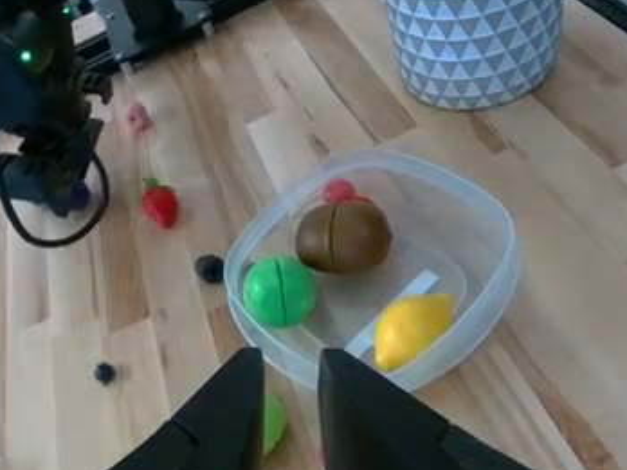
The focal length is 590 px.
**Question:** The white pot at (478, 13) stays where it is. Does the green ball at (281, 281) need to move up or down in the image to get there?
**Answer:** up

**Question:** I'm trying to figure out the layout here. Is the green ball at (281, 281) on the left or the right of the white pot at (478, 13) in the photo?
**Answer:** left

